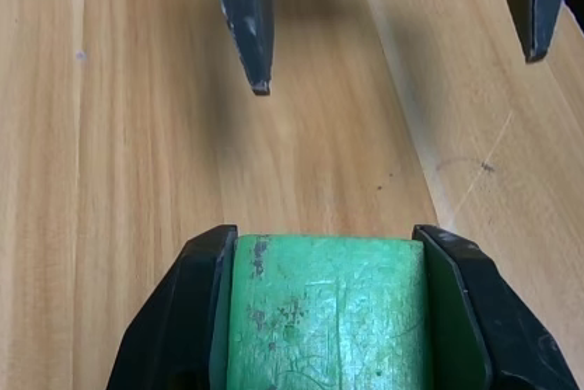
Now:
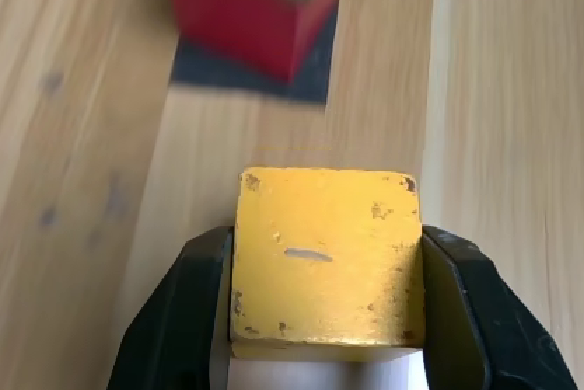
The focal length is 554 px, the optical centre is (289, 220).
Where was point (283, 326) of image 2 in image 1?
moved
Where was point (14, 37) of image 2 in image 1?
out of view
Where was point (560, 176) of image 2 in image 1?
out of view
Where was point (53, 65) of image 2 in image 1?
out of view
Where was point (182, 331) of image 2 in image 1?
on the gripper
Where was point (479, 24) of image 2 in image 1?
hidden
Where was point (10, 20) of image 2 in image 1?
out of view
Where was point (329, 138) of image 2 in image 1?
out of view
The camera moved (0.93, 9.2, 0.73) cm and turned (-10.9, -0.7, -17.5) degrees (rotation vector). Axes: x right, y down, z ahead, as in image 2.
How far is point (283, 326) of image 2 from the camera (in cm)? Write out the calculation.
Match in image 1: it moved, so can't triangulate
Depth ≈ 10.9 cm
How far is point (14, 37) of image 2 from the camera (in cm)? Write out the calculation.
Match in image 1: out of view, so can't triangulate
Depth ≈ 17.3 cm
